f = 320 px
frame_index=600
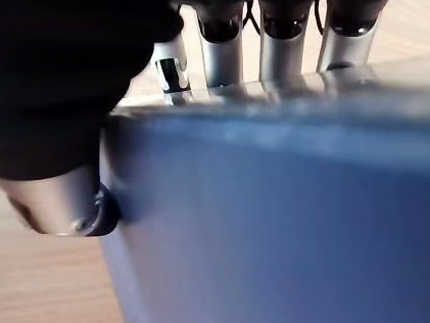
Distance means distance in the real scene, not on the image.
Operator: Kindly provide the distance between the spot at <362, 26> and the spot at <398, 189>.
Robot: 94 mm
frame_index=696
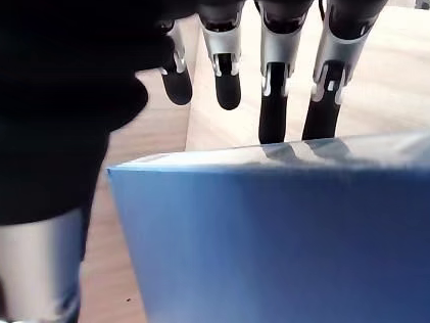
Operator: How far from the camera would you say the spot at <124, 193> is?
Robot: 119 mm
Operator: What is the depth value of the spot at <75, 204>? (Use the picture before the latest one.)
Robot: 89 mm
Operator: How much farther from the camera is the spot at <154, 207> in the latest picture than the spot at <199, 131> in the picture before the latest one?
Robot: 41 mm
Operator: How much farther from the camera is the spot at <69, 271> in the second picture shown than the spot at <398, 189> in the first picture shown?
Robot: 52 mm
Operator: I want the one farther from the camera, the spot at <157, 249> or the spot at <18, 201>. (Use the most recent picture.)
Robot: The spot at <157, 249>
